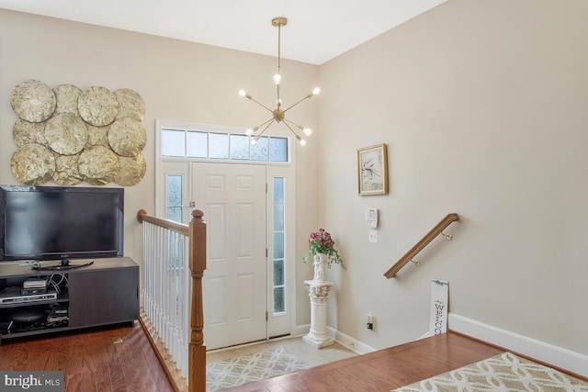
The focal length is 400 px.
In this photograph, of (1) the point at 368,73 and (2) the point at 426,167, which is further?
(1) the point at 368,73

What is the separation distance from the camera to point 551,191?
242 cm

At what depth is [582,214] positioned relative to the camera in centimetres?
227

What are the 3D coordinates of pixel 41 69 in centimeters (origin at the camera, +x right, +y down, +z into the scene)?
(-211, -106, 333)

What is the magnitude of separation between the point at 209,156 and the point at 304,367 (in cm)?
225

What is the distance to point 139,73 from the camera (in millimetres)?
3723

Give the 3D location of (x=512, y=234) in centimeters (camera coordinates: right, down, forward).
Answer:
(144, 25, 262)

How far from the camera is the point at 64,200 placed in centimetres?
309

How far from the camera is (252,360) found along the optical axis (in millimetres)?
3816

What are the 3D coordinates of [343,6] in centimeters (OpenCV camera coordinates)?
(40, -154, 323)

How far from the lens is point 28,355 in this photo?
2477 mm

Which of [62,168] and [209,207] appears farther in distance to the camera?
[209,207]

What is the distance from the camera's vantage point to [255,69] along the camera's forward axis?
4.32 metres

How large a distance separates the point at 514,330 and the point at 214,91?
11.0 feet

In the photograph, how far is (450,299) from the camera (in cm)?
302

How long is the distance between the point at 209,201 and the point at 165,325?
175cm

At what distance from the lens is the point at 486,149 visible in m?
2.80

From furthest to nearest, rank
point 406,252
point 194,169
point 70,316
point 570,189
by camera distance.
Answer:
point 194,169
point 406,252
point 70,316
point 570,189

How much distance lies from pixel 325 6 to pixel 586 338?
290cm

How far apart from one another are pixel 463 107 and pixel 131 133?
2.81 meters

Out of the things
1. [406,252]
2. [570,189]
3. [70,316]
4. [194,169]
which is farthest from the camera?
[194,169]

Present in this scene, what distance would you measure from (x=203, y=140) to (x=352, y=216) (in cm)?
172

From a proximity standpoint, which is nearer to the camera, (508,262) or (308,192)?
(508,262)
